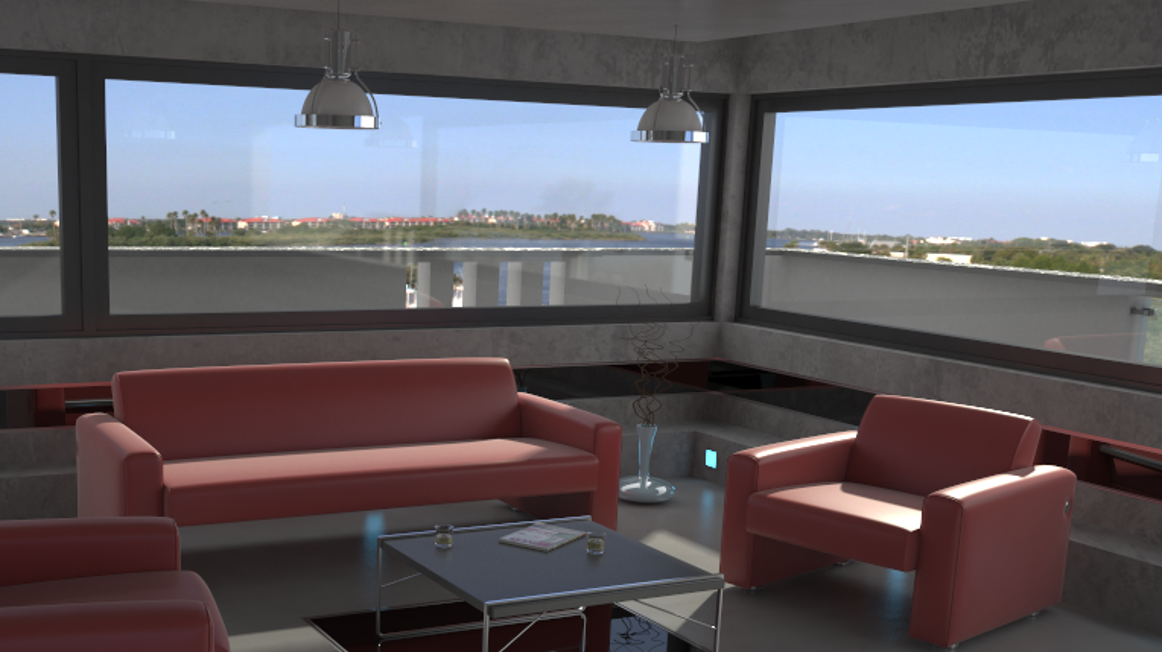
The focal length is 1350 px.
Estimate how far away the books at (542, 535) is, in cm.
557.7
